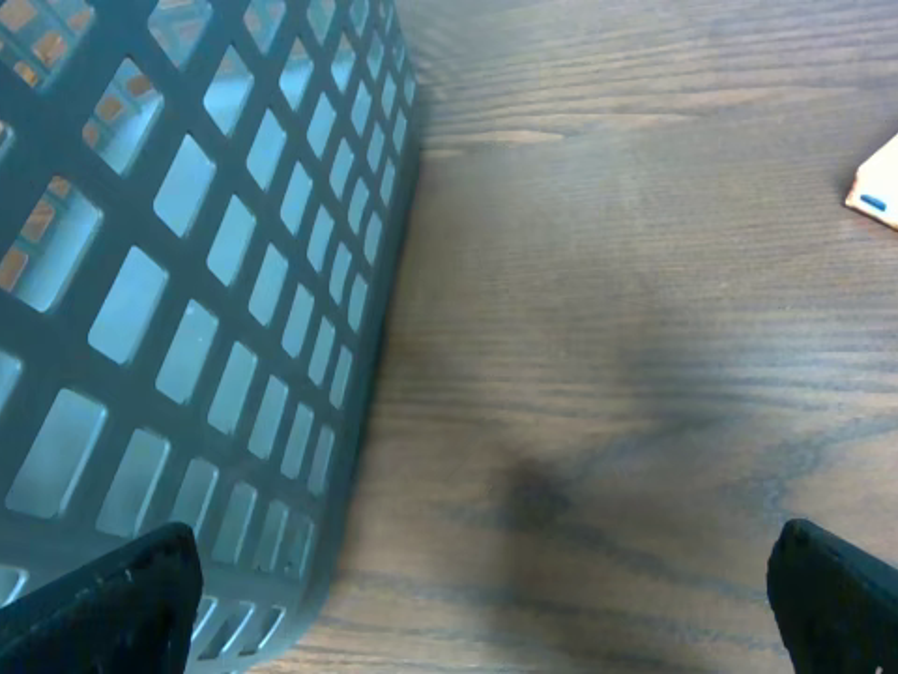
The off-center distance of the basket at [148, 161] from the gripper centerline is 7.5 centimetres left.
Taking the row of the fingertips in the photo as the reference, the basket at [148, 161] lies above it.
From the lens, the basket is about 13.7 centimetres away.
